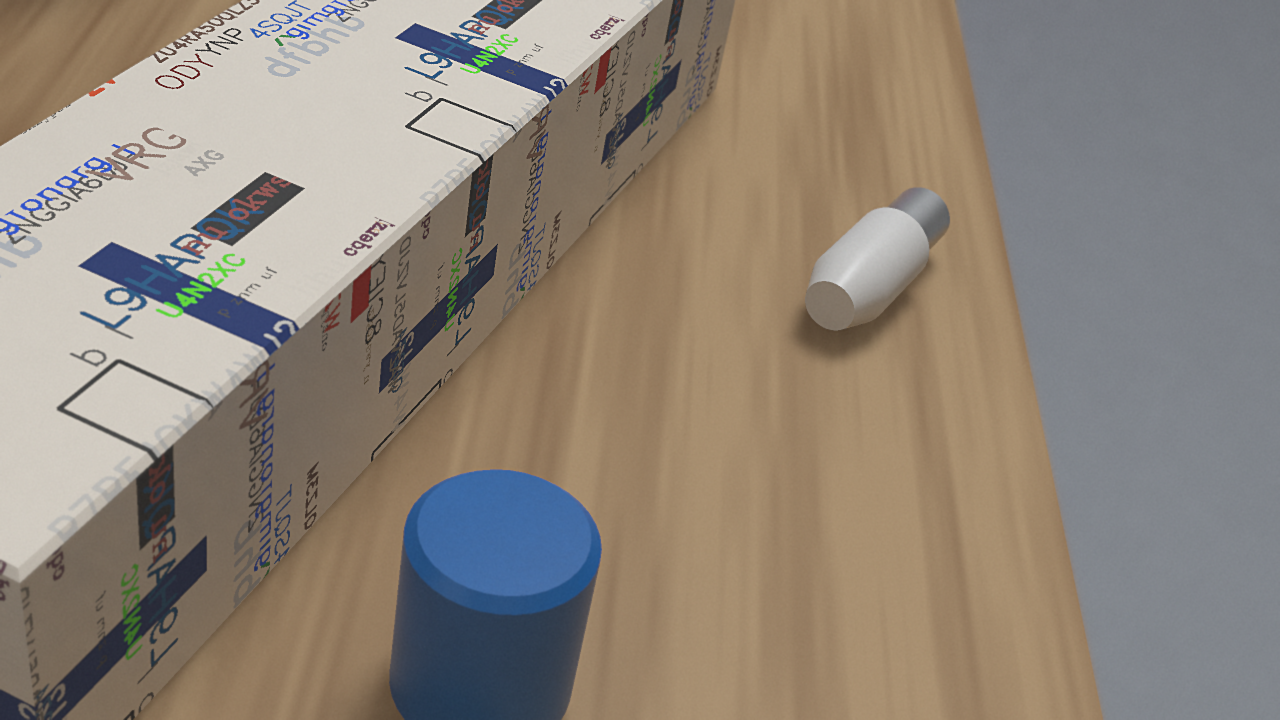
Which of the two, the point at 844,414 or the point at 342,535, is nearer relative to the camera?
the point at 342,535

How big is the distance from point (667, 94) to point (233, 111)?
0.09 metres

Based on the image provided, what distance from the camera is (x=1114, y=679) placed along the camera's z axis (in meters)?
1.51

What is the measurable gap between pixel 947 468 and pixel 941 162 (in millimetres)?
90

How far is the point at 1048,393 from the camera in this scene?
1.84 m

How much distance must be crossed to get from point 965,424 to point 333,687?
10.9 cm

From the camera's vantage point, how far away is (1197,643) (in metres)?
1.56

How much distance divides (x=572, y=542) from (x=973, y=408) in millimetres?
97

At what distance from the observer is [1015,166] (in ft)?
7.33

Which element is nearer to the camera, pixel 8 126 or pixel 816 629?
pixel 816 629

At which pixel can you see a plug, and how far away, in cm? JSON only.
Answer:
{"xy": [876, 260], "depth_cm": 25.5}

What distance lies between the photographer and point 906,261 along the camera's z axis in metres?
0.26

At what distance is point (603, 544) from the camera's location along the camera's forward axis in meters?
0.21

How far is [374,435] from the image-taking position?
0.21 m

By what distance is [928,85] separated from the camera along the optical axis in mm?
332

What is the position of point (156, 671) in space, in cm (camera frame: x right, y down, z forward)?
(-5.5, 3.5, 18.1)

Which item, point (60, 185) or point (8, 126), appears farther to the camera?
point (8, 126)

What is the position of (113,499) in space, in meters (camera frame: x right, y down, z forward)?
(-0.052, 0.014, 0.156)
